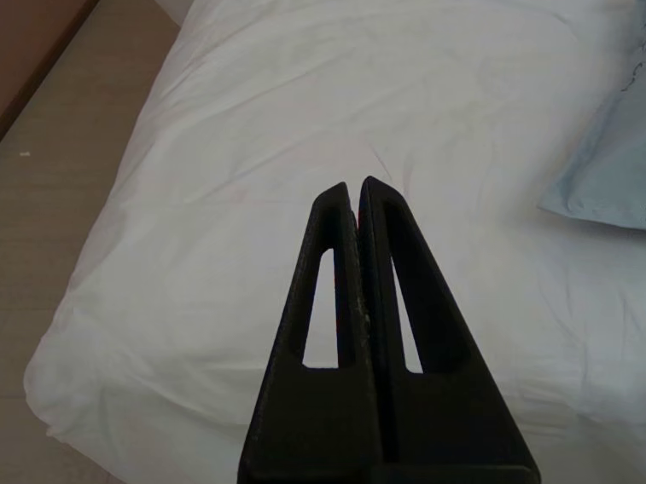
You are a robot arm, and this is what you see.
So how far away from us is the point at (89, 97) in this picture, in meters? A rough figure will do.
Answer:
Roughly 1.63 meters from the viewpoint.
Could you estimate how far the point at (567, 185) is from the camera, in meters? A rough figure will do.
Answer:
Somewhere near 0.43 meters.
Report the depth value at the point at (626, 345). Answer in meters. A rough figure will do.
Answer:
It's 0.40 meters away.
